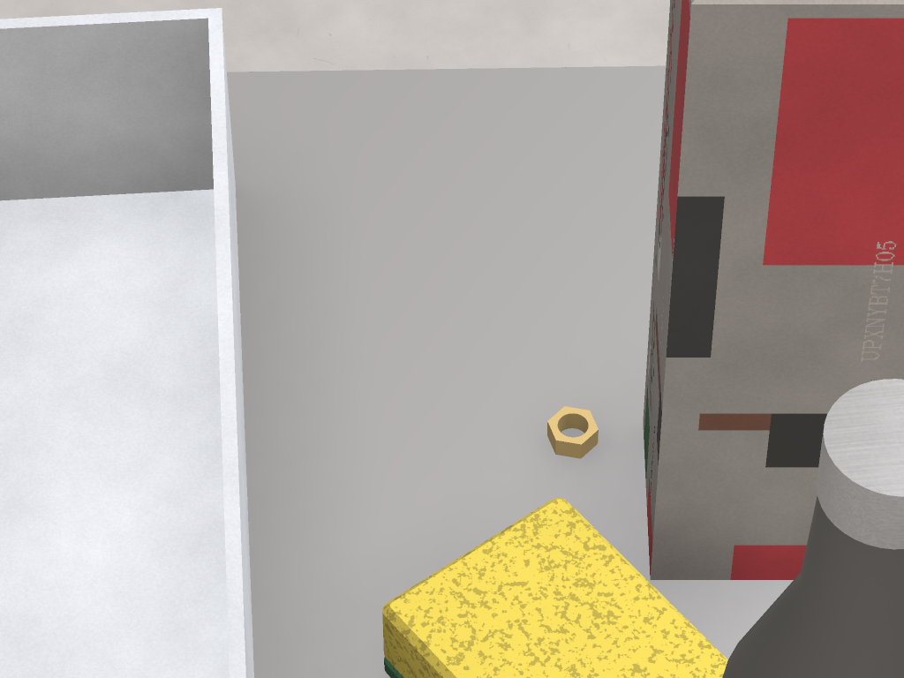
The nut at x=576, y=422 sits 95 centimeters from the camera.
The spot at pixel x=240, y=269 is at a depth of 99 centimeters.
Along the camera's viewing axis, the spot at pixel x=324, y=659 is 90 centimeters out.
